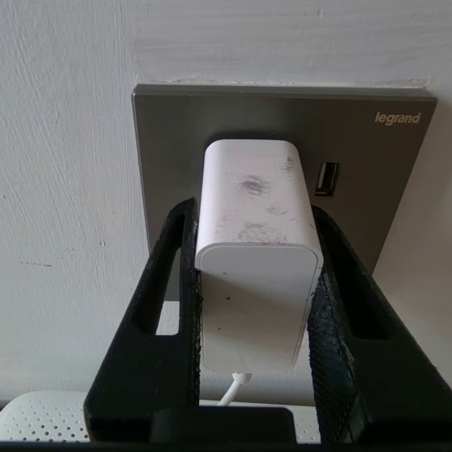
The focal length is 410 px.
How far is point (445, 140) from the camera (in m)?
0.13
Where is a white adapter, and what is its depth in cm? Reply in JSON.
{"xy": [258, 250], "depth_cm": 9.2}
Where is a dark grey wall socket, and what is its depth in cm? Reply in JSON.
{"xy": [353, 127], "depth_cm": 11.8}
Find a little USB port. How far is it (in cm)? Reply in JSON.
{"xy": [328, 171], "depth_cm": 12.7}
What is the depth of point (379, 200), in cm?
13.4
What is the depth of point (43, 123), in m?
0.13
